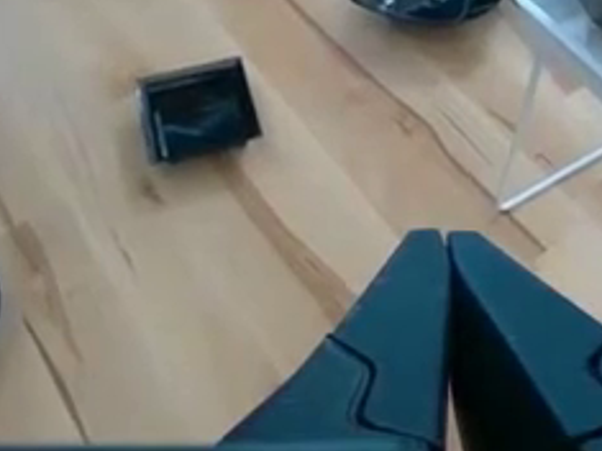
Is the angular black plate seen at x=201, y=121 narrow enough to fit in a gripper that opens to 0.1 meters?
yes

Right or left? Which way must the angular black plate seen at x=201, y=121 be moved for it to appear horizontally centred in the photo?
right

